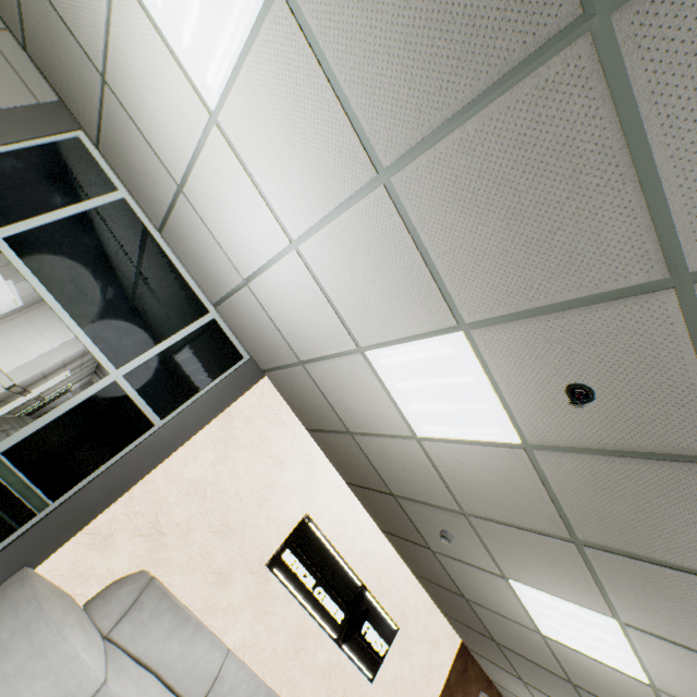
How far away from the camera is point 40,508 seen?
3.11 meters

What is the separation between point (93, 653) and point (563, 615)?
13.6 feet

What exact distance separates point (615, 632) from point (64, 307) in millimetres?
5918

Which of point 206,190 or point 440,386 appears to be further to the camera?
point 206,190

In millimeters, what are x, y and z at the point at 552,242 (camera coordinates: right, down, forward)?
(933, -485, 1593)

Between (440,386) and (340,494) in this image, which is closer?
(440,386)

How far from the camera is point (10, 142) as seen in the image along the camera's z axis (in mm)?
3309

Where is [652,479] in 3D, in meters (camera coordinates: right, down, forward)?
(1.73, 0.75, 1.98)

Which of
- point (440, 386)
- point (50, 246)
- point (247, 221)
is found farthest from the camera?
point (50, 246)

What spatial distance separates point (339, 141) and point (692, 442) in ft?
7.90

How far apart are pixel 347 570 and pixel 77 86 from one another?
6.23 m

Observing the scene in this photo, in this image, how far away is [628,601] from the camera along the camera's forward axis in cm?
273

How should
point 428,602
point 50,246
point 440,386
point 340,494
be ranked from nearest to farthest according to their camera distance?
point 440,386, point 50,246, point 340,494, point 428,602

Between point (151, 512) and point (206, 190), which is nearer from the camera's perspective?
point (206, 190)

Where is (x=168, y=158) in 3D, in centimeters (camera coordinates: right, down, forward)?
(-157, -166, 304)

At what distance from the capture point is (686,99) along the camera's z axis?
1.12 m

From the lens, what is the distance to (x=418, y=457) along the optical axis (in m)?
3.39

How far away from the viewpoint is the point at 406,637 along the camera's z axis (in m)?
5.32

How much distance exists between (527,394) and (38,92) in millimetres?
5303

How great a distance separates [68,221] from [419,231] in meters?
3.67

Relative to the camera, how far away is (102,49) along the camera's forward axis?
273cm

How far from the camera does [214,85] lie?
2.26 metres

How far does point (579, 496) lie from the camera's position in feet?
7.86
